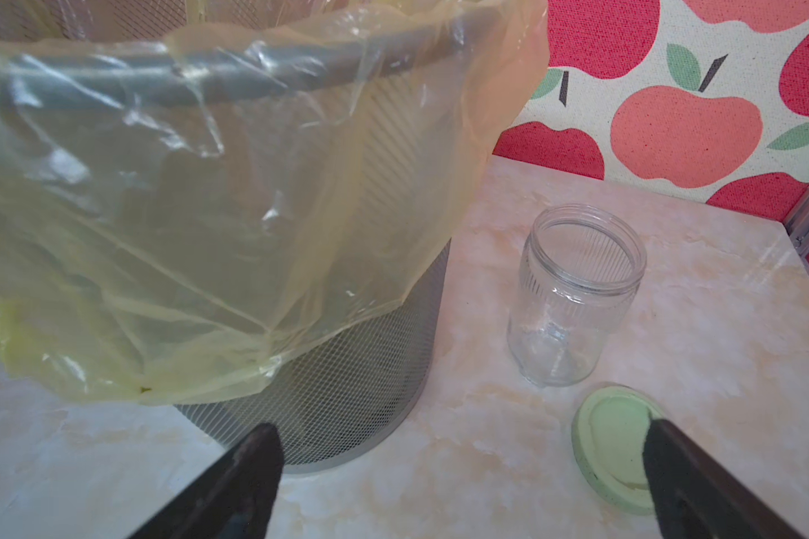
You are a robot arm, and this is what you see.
(1) Please find the distance between the green lid at <615, 415> and the gripper's fingertips. [cm] Leave out the unit.
Solution: 25.6
